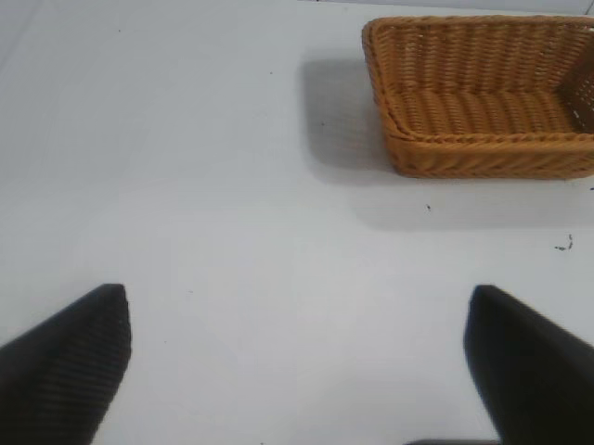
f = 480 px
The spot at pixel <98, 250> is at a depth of 38.4 centimetres.
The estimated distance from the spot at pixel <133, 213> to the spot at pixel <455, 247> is 26.9 centimetres.
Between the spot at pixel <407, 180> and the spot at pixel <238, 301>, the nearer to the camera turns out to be the spot at pixel <238, 301>.
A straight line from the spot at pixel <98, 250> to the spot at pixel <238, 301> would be 12.2 centimetres long.
